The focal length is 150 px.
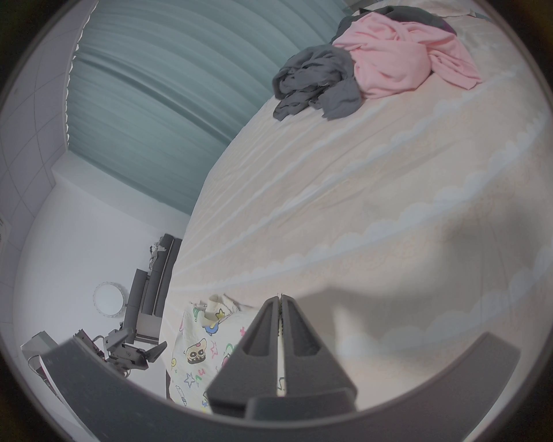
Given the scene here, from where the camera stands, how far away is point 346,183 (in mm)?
139

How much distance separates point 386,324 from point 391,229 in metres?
0.065

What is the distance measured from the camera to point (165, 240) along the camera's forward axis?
6.274 feet

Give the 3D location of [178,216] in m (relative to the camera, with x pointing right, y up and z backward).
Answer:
(-1.598, 0.091, -2.185)

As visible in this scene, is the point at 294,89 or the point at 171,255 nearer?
the point at 294,89

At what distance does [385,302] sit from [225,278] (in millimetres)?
237

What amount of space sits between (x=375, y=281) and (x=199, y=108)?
5.440ft

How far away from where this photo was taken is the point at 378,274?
8.7 centimetres

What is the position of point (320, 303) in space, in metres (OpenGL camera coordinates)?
(0.037, -0.067, -0.110)

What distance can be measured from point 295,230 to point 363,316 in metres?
0.109

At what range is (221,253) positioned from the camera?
0.981ft

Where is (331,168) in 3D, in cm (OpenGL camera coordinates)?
(6.5, 6.3, -16.3)

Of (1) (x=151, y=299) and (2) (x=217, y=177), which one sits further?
(1) (x=151, y=299)

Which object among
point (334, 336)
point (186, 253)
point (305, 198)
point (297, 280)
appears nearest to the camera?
point (334, 336)

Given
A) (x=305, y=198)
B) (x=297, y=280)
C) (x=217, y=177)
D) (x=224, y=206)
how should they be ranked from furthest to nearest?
(x=217, y=177) → (x=224, y=206) → (x=305, y=198) → (x=297, y=280)

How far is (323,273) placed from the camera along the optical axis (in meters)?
0.121

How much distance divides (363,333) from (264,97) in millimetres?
1501

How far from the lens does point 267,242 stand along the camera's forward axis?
0.646 ft

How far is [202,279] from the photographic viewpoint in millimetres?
327

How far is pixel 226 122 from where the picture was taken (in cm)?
122.2

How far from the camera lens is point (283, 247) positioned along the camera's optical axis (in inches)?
6.72

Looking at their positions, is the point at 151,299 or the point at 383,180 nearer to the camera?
the point at 383,180

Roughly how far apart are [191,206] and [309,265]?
251.0cm
